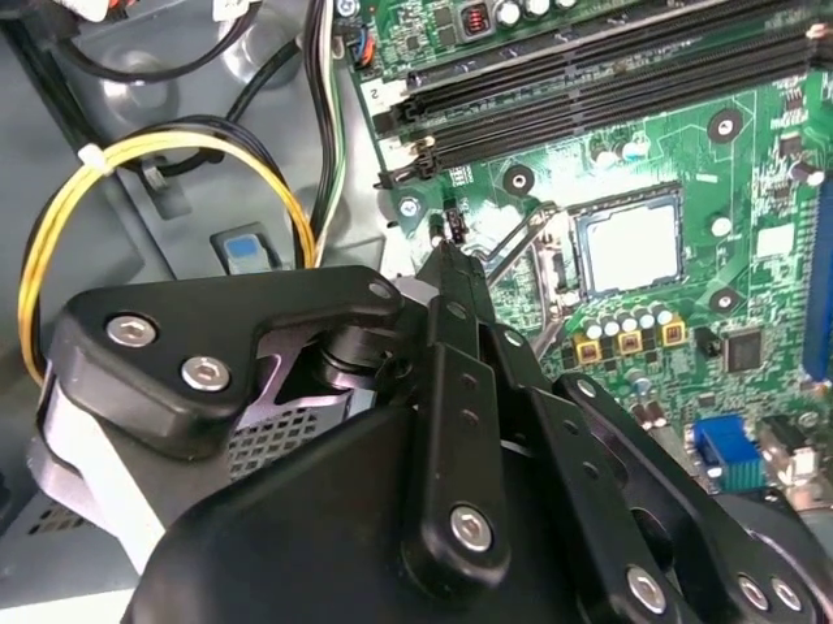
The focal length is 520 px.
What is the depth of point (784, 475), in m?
0.237
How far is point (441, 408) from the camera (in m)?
0.085
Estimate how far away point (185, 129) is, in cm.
14.1
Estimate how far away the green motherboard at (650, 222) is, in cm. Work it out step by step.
Actual size ≈ 16.6 cm
Opposite edges: (398, 222), (819, 222)
Size in pixels = 819 - 398 = 421 px
Distance from the camera = focal length · actual size / size in pixels = 520 · 16.6 / 421 = 20.5 cm
